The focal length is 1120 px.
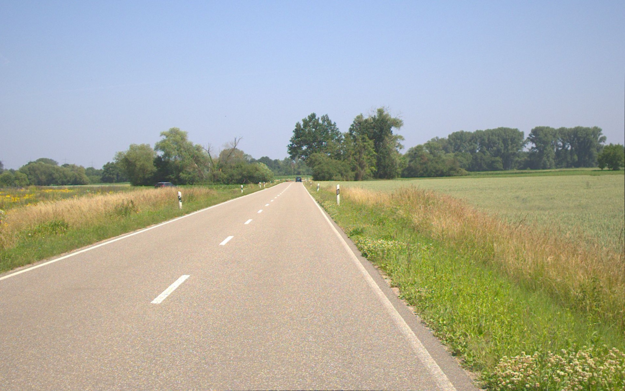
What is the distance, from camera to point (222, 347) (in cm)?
1010

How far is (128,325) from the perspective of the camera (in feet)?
38.0

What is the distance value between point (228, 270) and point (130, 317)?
20.4 feet

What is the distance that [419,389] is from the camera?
26.4 ft

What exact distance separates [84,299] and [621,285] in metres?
6.64

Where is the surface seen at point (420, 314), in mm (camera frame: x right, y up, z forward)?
(1245, -1378, 12626)

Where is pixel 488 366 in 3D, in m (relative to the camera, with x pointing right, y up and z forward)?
(1.43, -1.40, 8.97)

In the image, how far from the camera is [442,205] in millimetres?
30442

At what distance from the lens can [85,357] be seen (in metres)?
9.54

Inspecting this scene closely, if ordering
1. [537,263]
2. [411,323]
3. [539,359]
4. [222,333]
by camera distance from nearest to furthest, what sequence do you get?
[539,359]
[222,333]
[411,323]
[537,263]

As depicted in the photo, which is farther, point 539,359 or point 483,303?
point 483,303

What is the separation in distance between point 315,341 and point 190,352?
1295 mm

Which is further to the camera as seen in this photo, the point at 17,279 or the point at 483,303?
the point at 17,279

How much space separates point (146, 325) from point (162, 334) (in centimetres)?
65

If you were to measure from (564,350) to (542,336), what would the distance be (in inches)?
38.9

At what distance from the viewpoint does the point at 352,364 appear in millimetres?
9179

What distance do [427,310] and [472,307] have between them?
5.46ft

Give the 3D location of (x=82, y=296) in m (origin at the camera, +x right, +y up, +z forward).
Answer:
(-2.96, -1.36, 14.48)

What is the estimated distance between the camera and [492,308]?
458 inches

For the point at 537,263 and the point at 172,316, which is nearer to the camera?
the point at 172,316

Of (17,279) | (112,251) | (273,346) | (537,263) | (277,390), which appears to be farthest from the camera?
(112,251)

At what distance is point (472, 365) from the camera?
9.12 metres

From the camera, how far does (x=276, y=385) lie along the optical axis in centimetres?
826
